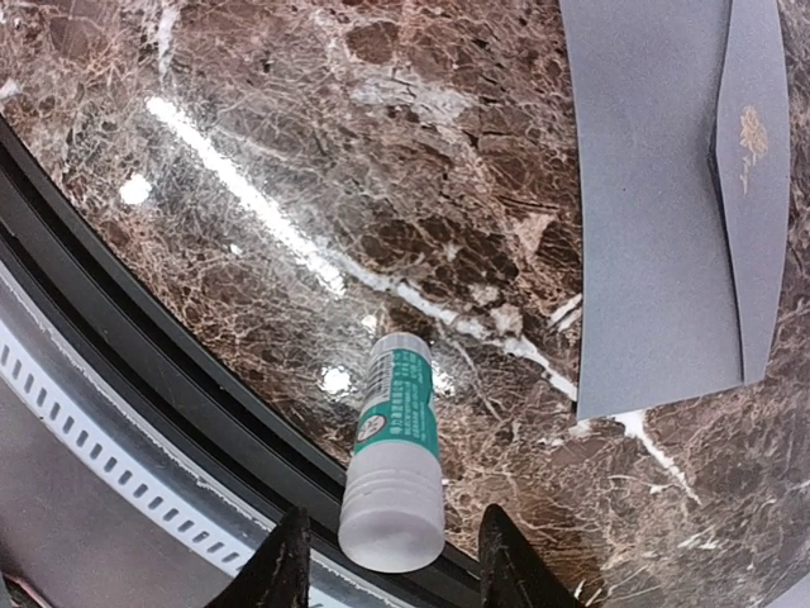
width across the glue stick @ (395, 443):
2.2 cm
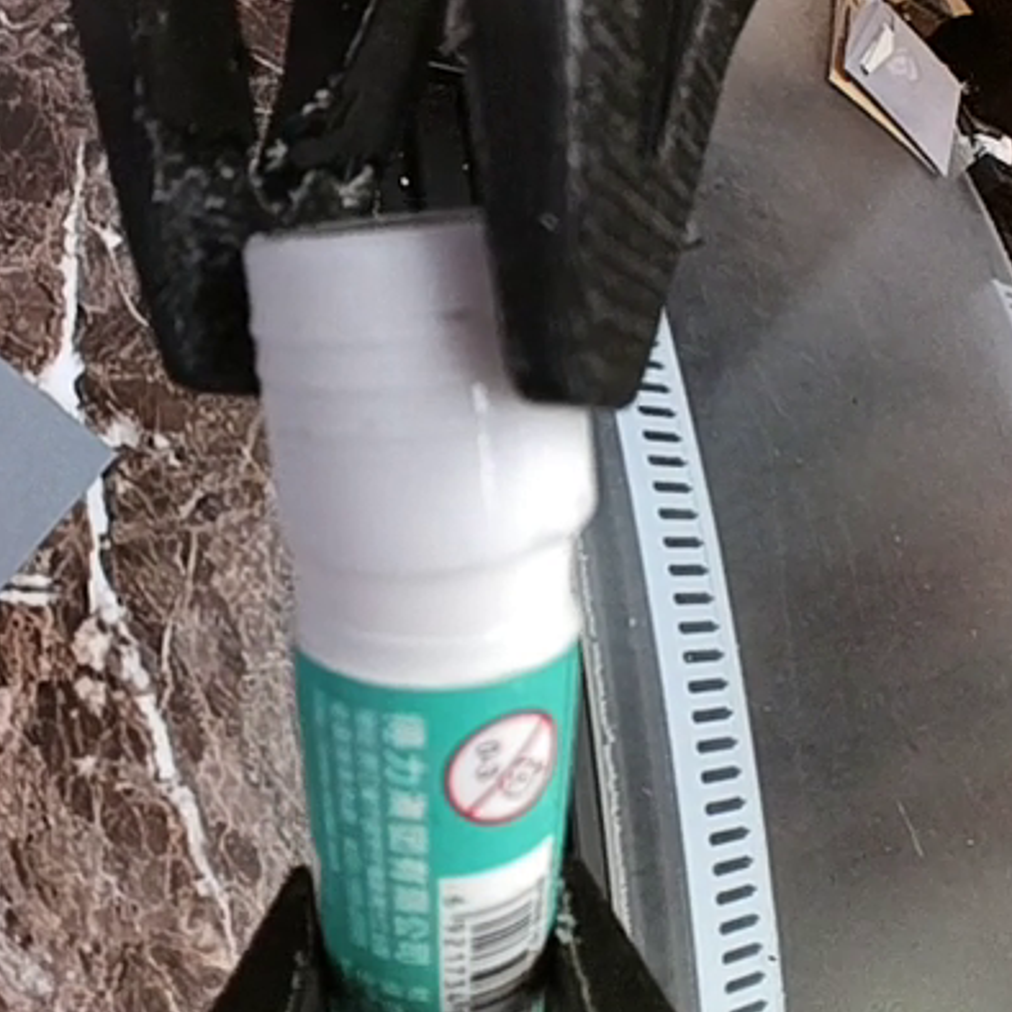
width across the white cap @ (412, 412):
2.2 cm
